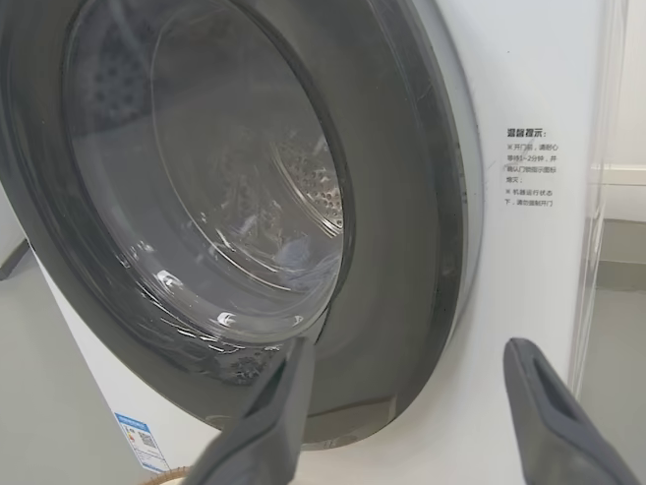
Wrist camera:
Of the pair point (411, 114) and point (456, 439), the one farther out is point (456, 439).
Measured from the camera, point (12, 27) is forty centimetres away.
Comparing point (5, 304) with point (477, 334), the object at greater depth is point (5, 304).
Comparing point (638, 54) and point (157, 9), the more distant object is point (638, 54).
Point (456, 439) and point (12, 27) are forty-seven centimetres apart.
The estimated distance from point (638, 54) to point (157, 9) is eighty-three centimetres.
